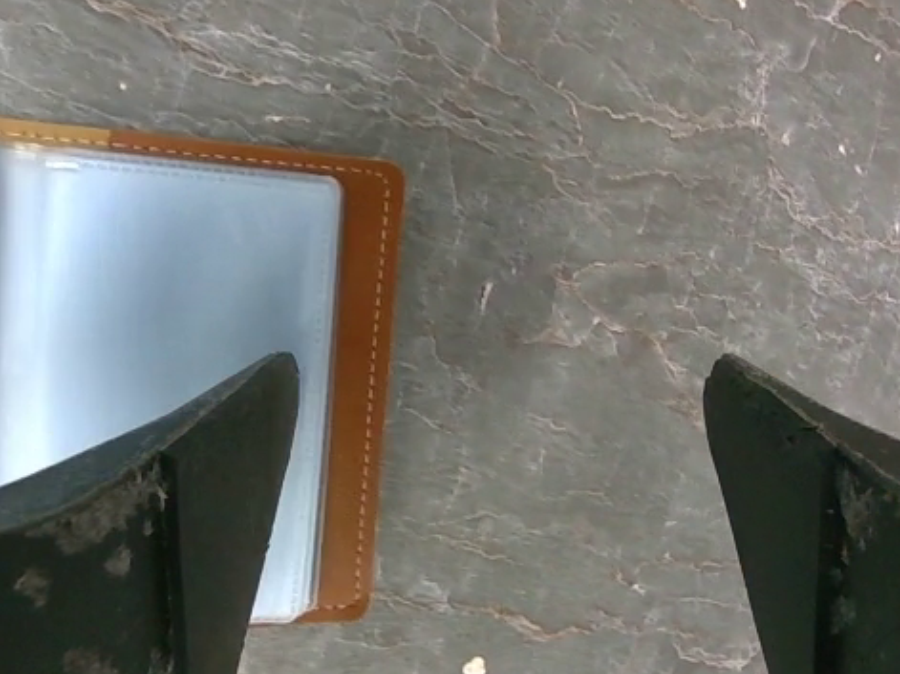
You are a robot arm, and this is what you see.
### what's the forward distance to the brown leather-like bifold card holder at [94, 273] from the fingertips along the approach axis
about 1.1 centimeters

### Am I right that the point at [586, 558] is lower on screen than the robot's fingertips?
yes

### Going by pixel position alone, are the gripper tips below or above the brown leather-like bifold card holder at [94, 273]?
below

